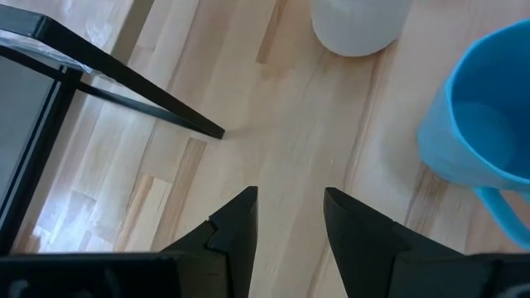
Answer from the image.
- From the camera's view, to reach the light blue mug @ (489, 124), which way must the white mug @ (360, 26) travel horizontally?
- Right.
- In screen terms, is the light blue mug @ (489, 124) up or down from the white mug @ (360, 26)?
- Down.
